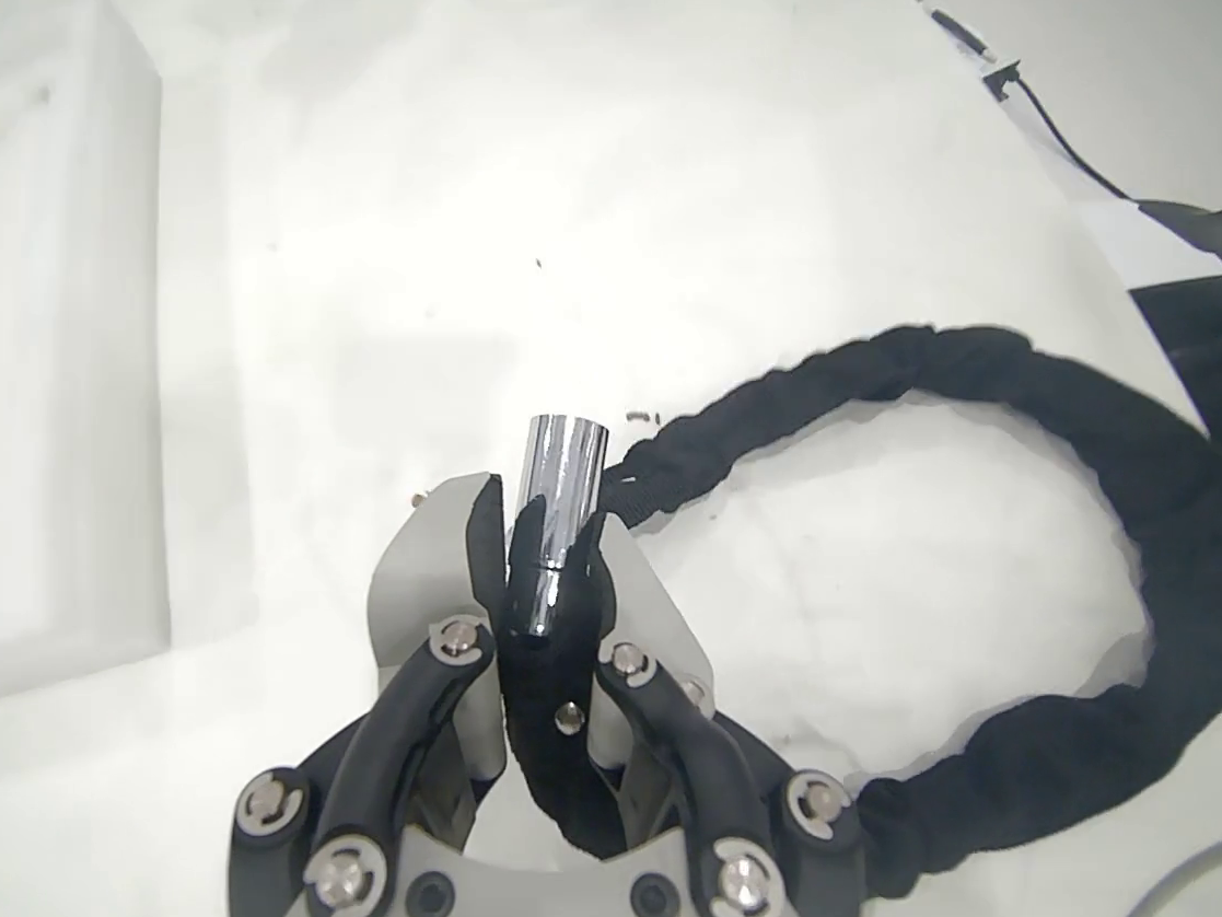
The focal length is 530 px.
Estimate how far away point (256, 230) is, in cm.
21.4
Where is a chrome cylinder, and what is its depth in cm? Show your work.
Position in the image: (563, 462)
Edges: (535, 637), (571, 417)
Span in pixels = √((571 − 535)² + (637 − 417)²) = 223 px
Real span ≈ 5.3 cm
Depth = focal length × real span ÷ span in pixels = 530 × 5.3 ÷ 223 = 12.6 cm
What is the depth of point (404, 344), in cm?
19.4
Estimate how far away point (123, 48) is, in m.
0.225
